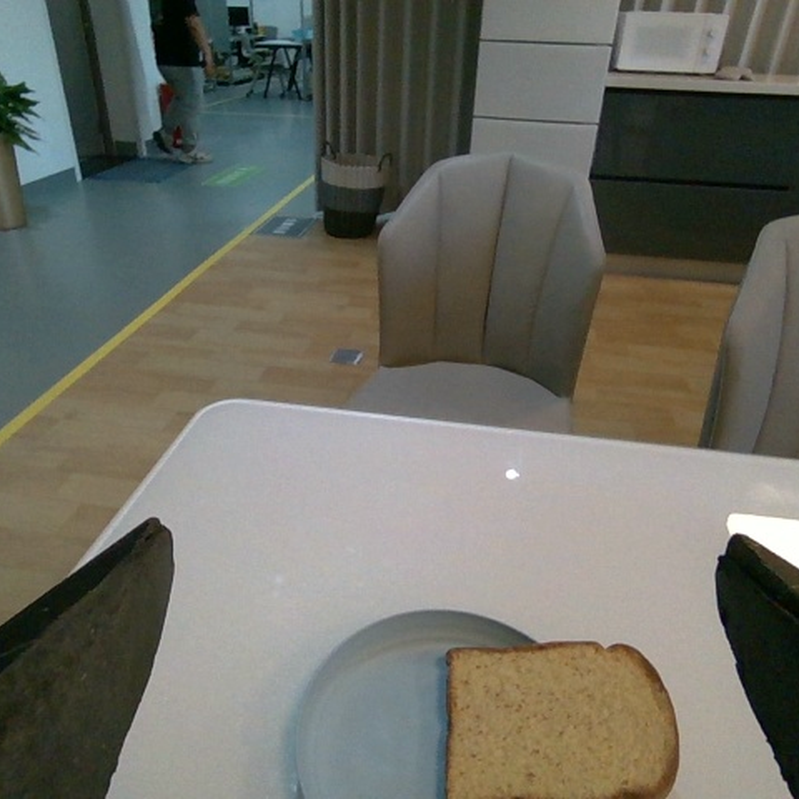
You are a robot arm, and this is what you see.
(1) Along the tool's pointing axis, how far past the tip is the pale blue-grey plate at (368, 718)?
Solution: 20.8 cm
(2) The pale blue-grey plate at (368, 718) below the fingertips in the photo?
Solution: yes
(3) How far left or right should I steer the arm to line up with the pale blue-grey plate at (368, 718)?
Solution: left: 1.8 cm
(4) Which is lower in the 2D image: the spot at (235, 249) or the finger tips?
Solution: the finger tips
